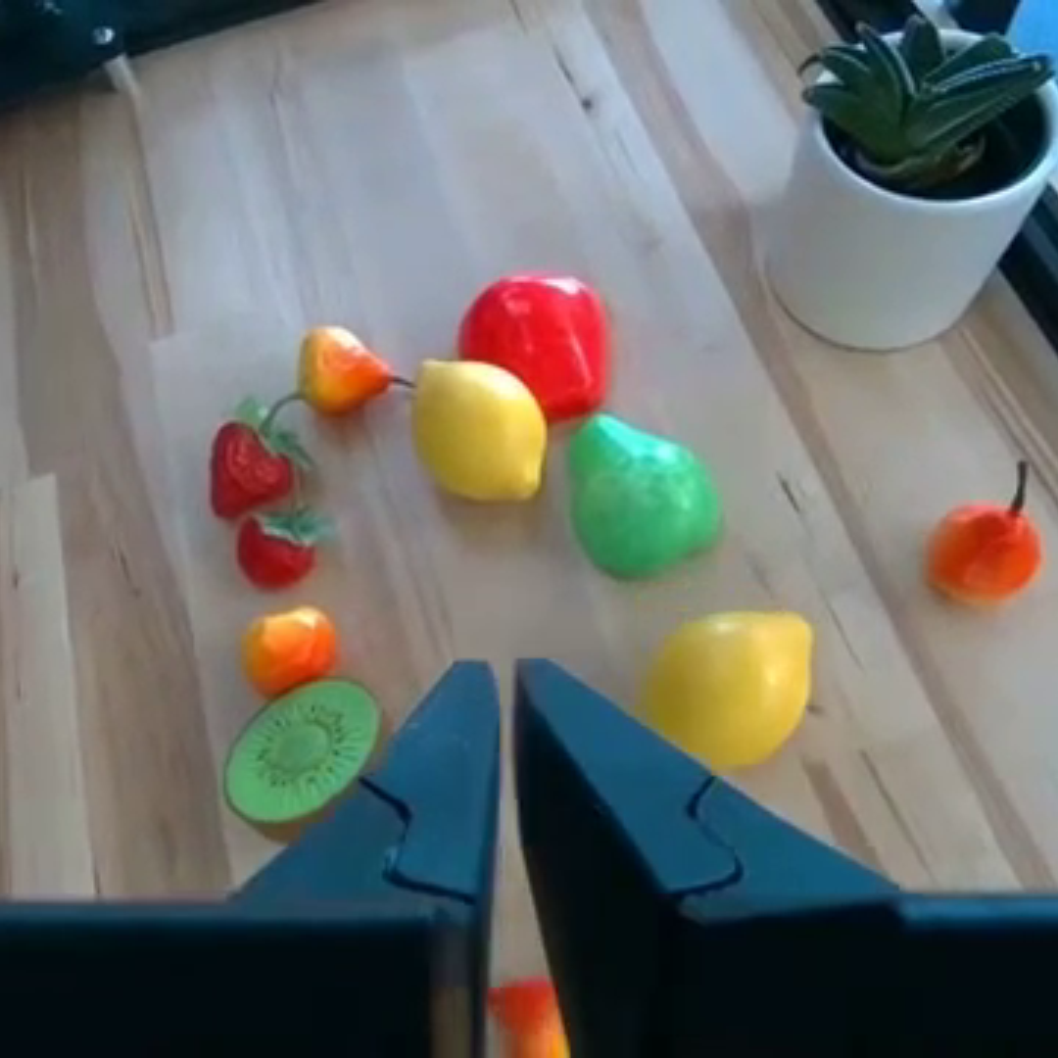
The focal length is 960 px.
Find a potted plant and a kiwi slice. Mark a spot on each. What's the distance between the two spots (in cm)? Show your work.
Potted plant: at (921, 160), depth ≈ 28.6 cm
Kiwi slice: at (304, 747), depth ≈ 27.7 cm
Gap in the image plane ≈ 25.5 cm
Depth gap = 28.6 − 27.7 = 0.9 cm
Distance = √(gap in the image plane² + depth gap²) = √(25.5² + 0.9²) = 25.5 cm
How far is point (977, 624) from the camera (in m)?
0.297
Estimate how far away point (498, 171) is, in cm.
40.0
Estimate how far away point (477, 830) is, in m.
0.066
